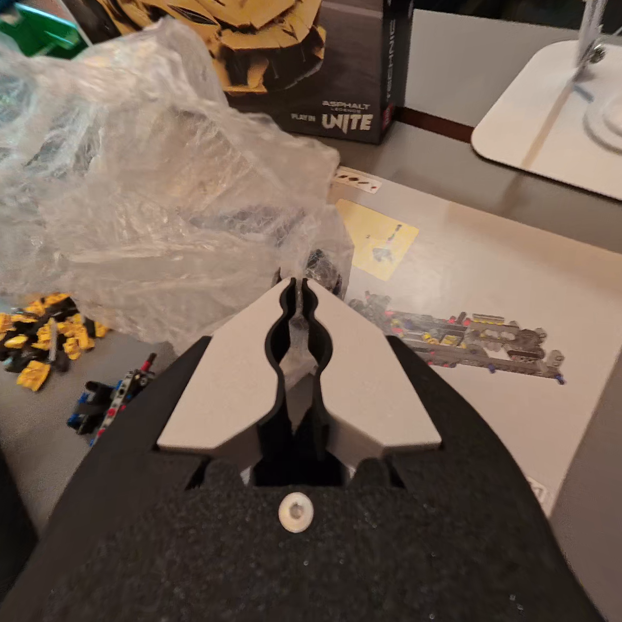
Q1. depth from camera for the spot at pixel <374, 427>
Answer in mm. Format: JSON
A1. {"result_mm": 68}

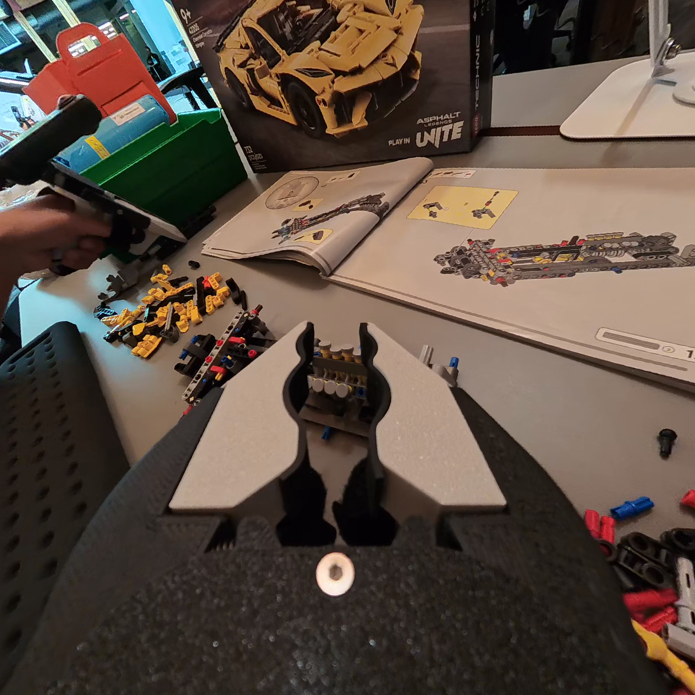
Q2. depth from camera for the spot at pixel <288, 176>
Answer in mm. Format: JSON
A2. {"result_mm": 508}

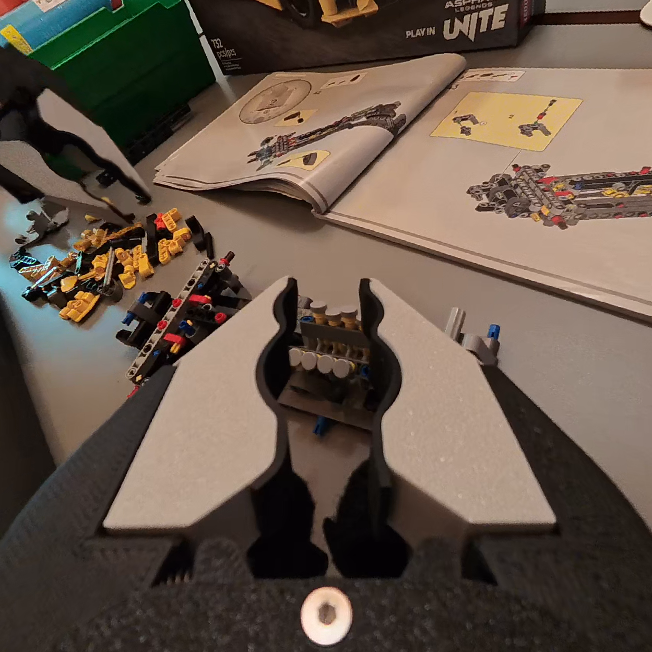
Q3. depth from camera for the spot at pixel <132, 90>
Answer in mm. Format: JSON
A3. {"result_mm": 511}

